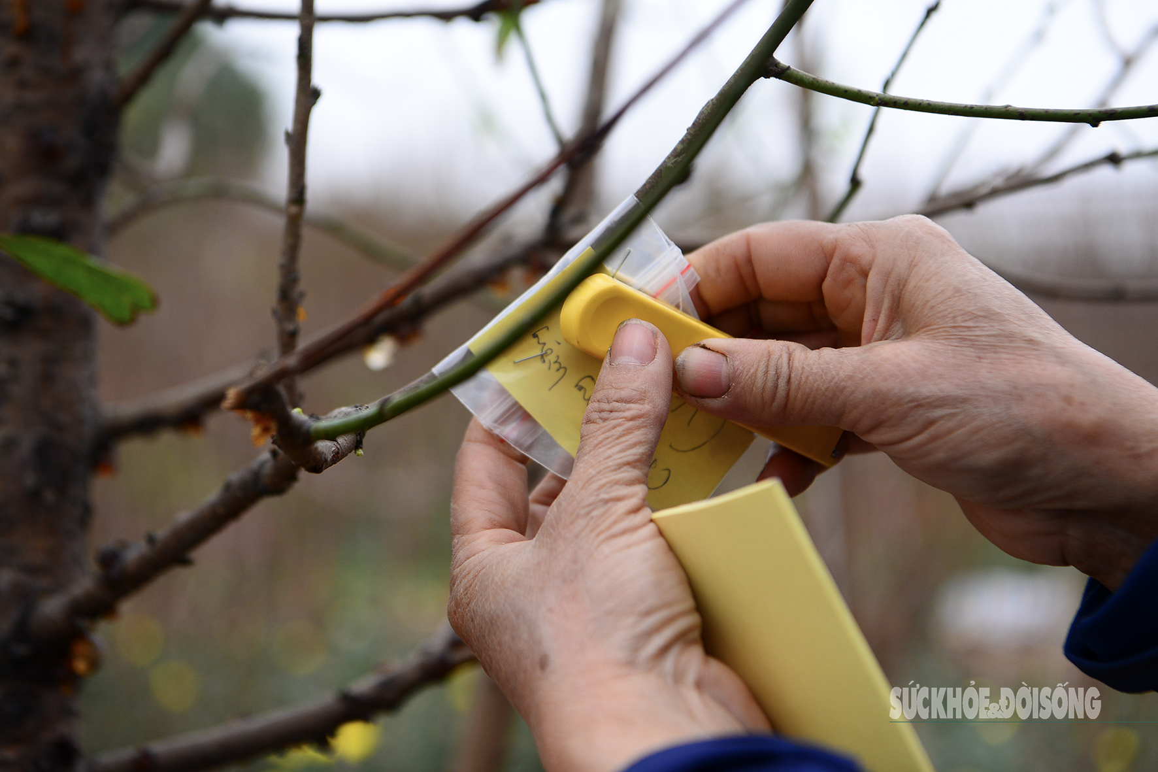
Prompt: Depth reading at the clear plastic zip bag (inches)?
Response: About 10.6 in.

